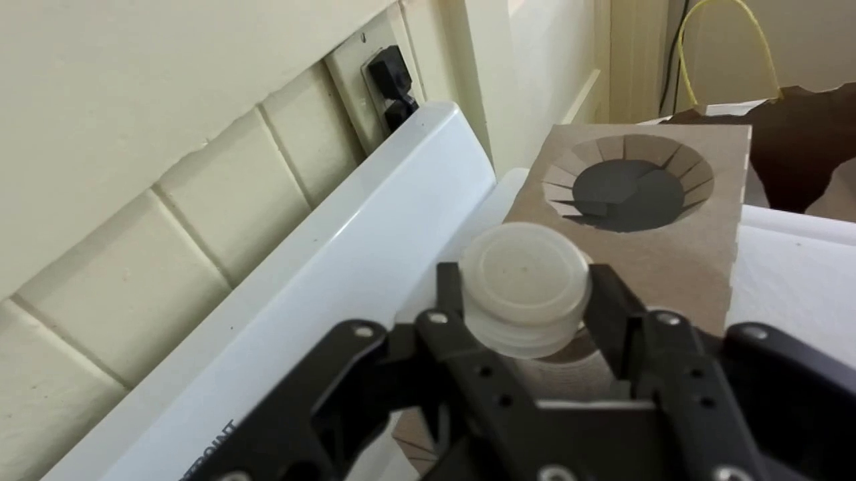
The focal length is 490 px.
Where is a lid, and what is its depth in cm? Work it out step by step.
Position in the image: (525, 281)
Endpoints: (523, 222), (523, 359)
Apparent size = 359 − 222 = 137 px
Physical size ≈ 4.8 cm
Depth = focal length × physical size / apparent size = 490 × 4.8 / 137 = 17.2 cm
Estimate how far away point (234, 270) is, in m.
0.33
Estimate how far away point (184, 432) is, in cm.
25.1
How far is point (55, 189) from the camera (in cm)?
21.4
